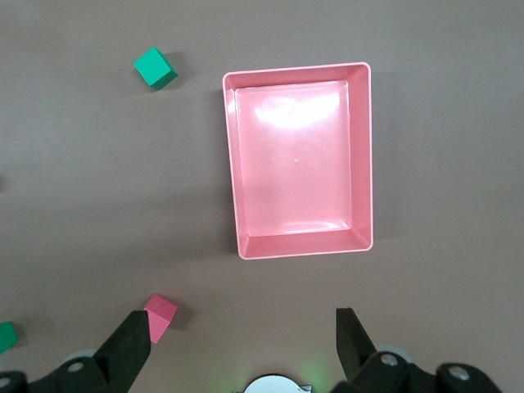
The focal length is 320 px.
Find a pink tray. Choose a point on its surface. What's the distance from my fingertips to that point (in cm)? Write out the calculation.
Where the fingertips would meet: at (242, 313), depth: about 16.4 cm
Pink tray: at (299, 122), depth: about 61.3 cm
Forward = object depth - fingertip depth = 61.3 - 16.4 = 44.9 cm
Right of the fingertips: about 8.0 cm
Down from the fingertips: about -20.6 cm
Distance = sqrt(forward^2 + right^2 + down^2) = sqrt(44.9^2 + 8.0^2 + (-20.6)^2) = 50.0 cm
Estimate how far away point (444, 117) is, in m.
0.612
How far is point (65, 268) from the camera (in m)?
0.675
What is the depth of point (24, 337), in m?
0.708
